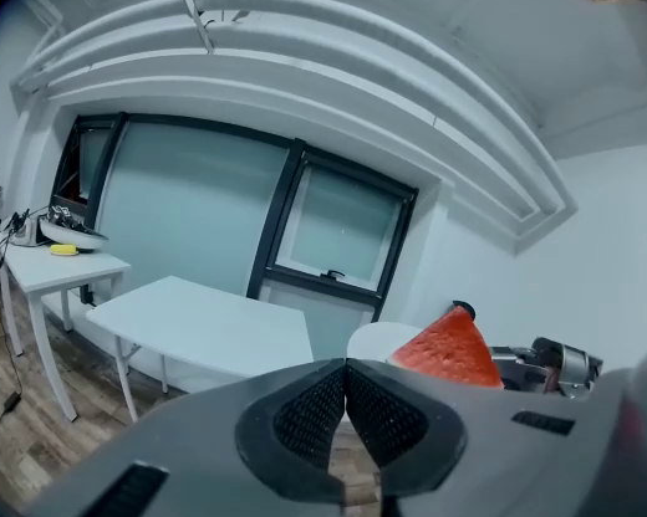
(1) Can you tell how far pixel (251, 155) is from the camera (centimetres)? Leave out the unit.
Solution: 119.7
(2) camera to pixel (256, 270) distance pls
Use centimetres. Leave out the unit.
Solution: 117.0
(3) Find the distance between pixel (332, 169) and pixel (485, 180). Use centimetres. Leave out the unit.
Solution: 112.8
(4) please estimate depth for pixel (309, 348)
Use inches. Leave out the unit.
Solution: 27.6
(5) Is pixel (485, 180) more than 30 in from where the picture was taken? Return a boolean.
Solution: true
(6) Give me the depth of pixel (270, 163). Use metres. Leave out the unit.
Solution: 1.215
